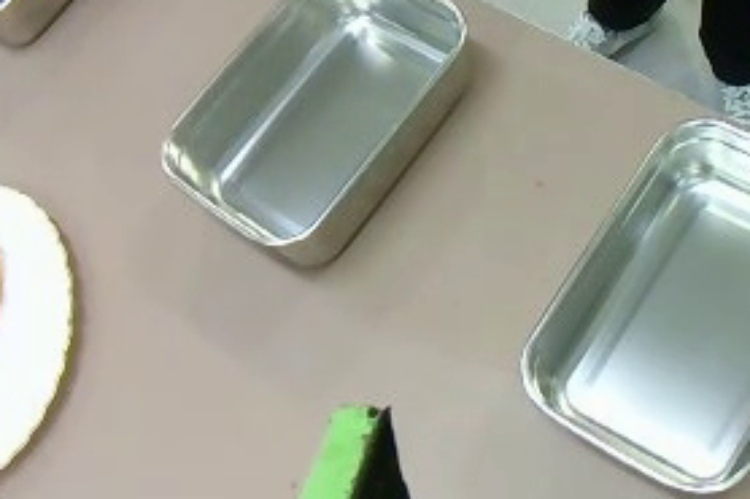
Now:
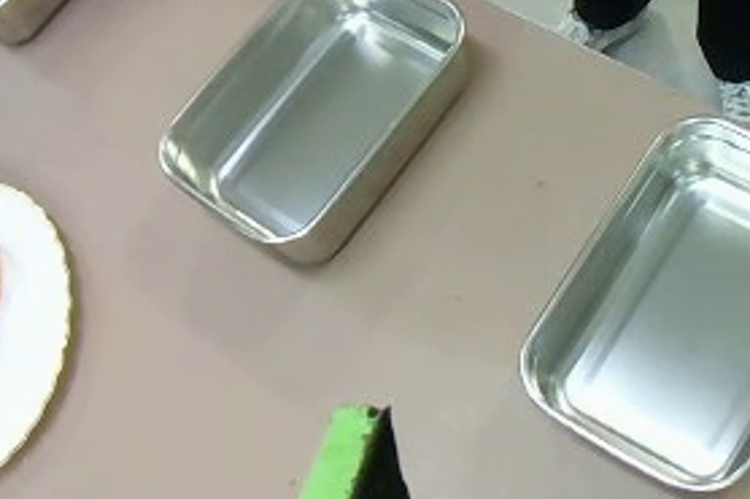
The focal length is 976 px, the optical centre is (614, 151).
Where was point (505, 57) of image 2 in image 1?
[507, 60]
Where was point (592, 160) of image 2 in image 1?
[593, 162]
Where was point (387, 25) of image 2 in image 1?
[388, 28]
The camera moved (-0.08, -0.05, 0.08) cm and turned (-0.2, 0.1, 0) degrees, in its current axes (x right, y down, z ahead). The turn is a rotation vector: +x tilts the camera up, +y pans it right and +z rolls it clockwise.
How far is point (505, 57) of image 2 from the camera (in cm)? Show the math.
Match in image 1: (507, 60)
Lens distortion: small
With the camera's turn undone = (507, 60) rotated by (0.2, -0.1, 0) degrees = (505, 57)
Shift in x = 505 - 505 = 0 px, too small to triangulate
Depth ~ 63.1 cm
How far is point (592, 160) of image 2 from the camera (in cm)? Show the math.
Match in image 1: (593, 162)
Lens distortion: small
With the camera's turn undone = (593, 162) rotated by (0.2, -0.1, 0) degrees = (591, 159)
Shift in x = 591 - 592 = -1 px, too small to triangulate
Depth ~ 59.2 cm
